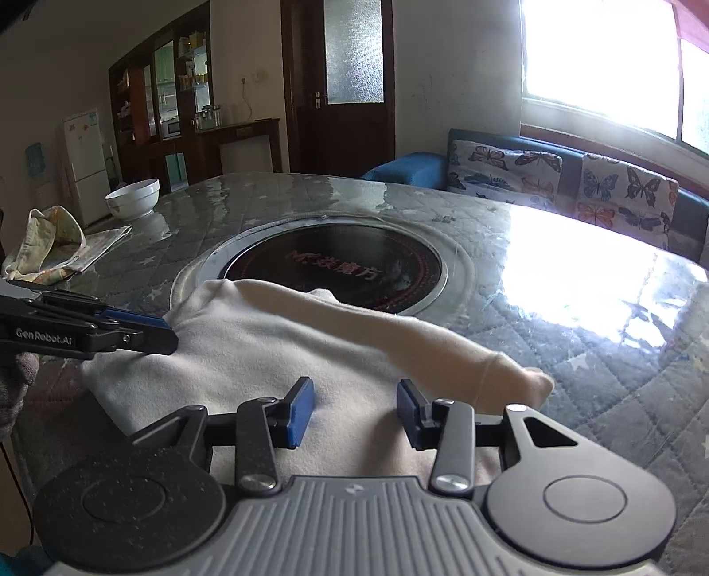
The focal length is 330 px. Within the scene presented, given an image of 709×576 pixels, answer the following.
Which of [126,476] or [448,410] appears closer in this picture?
[126,476]

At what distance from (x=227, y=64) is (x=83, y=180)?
89.35 inches

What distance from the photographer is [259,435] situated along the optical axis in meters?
0.077

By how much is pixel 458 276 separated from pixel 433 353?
0.497 feet

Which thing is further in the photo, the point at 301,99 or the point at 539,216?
the point at 301,99

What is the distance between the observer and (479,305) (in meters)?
0.271

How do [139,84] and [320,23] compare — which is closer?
[320,23]

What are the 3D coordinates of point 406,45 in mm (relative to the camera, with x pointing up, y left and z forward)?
(1592, -321, 1528)

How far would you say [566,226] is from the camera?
44.3 cm

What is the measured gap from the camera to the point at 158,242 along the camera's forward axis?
0.430 meters

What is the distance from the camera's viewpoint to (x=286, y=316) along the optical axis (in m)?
0.232

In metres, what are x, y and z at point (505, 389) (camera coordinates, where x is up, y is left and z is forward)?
(-0.043, -0.079, 0.156)

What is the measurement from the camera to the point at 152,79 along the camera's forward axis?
2776mm

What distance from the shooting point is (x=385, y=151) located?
2.025 m

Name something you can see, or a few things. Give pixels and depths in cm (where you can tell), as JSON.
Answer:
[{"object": "crumpled patterned cloth", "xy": [49, 239]}, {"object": "white bowl", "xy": [133, 200], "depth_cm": 52.9}]

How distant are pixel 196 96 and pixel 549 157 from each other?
10.382 ft

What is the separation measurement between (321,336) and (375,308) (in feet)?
0.262

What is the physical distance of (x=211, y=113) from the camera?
7.028 feet
